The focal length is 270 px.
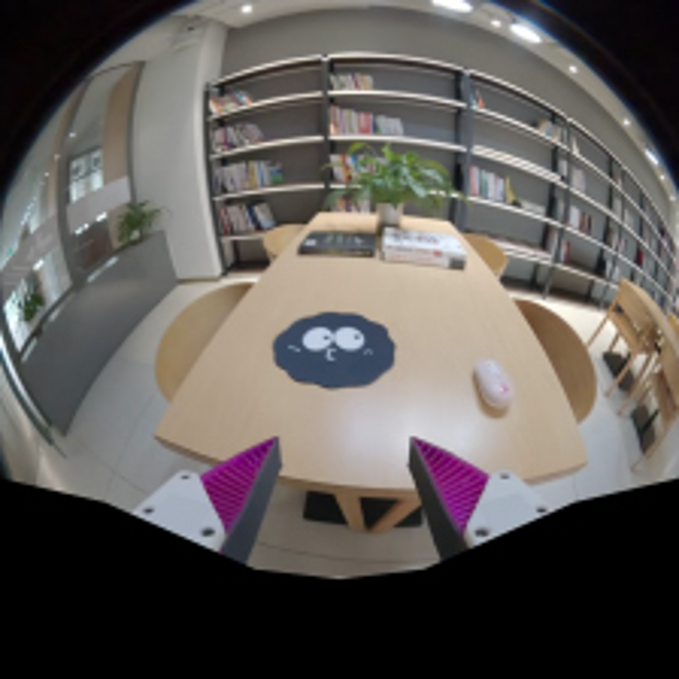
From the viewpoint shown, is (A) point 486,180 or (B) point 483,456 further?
(A) point 486,180

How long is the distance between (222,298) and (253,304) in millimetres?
192

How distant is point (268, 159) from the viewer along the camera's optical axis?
6.645 ft

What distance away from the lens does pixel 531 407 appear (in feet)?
1.14

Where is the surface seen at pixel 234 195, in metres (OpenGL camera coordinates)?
(-0.948, 1.291, -2.005)

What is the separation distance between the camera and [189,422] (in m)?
0.34

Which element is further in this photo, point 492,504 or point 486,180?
point 486,180

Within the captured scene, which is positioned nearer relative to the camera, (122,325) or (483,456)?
(483,456)

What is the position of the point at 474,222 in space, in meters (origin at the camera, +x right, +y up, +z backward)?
(1.307, 1.127, -2.164)

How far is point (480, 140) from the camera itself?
1.58 m

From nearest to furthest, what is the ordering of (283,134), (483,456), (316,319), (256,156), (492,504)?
(492,504), (483,456), (316,319), (283,134), (256,156)

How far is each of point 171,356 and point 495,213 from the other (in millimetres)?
2751

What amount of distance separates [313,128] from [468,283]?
2097 mm

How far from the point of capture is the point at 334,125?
1.61m

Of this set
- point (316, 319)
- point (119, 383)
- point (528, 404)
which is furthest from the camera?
point (119, 383)

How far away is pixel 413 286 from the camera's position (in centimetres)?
65.4

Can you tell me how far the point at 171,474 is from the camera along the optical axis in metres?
0.95

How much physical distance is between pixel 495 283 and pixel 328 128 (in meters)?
1.82

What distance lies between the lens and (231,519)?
0.241 ft

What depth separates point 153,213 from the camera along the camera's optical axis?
6.202ft

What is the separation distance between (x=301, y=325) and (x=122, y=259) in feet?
7.50

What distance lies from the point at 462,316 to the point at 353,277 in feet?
0.99

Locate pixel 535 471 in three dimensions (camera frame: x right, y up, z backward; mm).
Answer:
(277, -189, -259)
